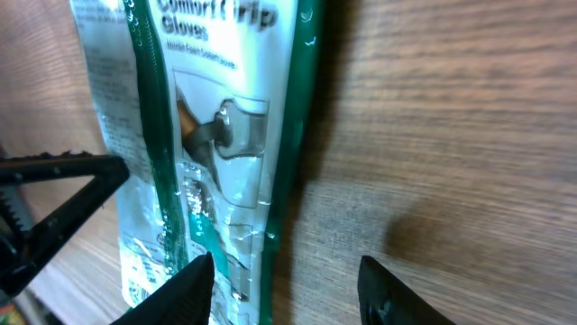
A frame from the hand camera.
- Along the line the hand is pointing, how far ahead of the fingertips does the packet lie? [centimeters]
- approximately 2.6 cm
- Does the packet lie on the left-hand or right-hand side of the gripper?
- left
